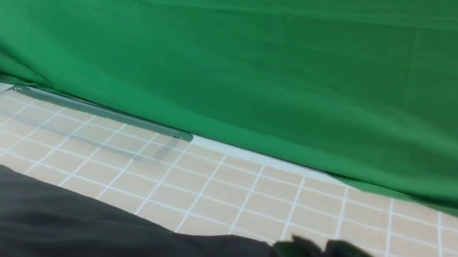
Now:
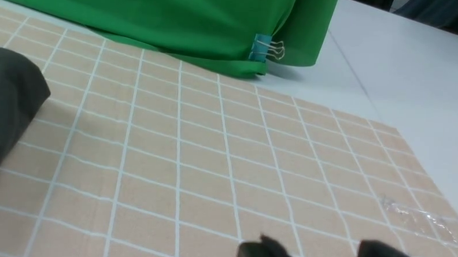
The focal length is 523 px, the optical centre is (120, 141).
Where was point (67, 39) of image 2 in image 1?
[305, 191]
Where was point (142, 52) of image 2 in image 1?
[391, 203]
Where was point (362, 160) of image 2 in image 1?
out of view
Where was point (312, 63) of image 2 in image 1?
out of view
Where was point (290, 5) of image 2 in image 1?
out of view
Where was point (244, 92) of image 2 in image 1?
out of view
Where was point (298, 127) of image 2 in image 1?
out of view
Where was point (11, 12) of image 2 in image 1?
[247, 162]
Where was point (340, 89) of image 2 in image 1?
out of view
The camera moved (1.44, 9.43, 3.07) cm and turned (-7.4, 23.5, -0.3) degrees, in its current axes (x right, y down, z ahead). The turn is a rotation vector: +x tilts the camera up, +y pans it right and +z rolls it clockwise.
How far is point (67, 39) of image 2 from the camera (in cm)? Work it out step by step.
Same point in image 1: (305, 191)
Lens distortion: small
Without the rotation = (305, 191) rotated by (7.4, -23.5, 0.3) degrees = (83, 122)
Shift in y = 122 − 39 = 83 px
Pixels from centre = 122 − 141 = -19 px
Depth = (focal length × move down − pixels from centre × move ahead) ÷ shift = (523 × 9.43 − (-19) × 3.07) ÷ 83 = (4931.89 − (-58.33)) ÷ 83 = 4990.22 ÷ 83 = 60.1 cm
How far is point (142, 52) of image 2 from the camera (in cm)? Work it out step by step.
Same point in image 1: (391, 203)
Lens distortion: small
Without the rotation = (391, 203) rotated by (7.4, -23.5, 0.3) degrees = (154, 132)
Shift in y = 132 − 52 = 80 px
Pixels from centre = 132 − 141 = -9 px
Depth = (focal length × move down − pixels from centre × move ahead) ÷ shift = (523 × 9.43 − (-9) × 3.07) ÷ 80 = (4931.89 − (-27.63)) ÷ 80 = 4959.52 ÷ 80 = 62.0 cm
